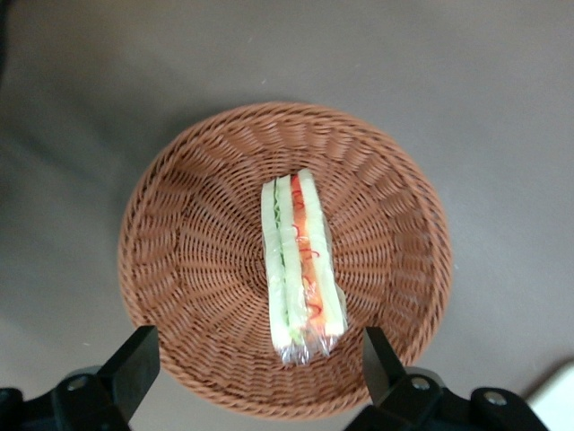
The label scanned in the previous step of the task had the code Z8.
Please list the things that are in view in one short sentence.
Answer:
The view contains a woven basket, a wrapped sandwich, two black gripper fingers, a grey surface and part of a white object at the edge.
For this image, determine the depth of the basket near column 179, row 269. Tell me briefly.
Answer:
About 35.5cm.
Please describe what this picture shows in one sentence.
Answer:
A wrapped sandwich lies in a round woven basket on a grey surface, with two black gripper fingers visible at the bottom of the view.
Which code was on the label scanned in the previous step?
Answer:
The code on the scanned label was Z8.
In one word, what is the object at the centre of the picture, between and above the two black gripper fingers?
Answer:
Sandwich
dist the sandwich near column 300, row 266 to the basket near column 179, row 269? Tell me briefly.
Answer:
approx 15.6cm
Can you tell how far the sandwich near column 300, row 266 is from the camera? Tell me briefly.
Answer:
Maybe 25.6cm.
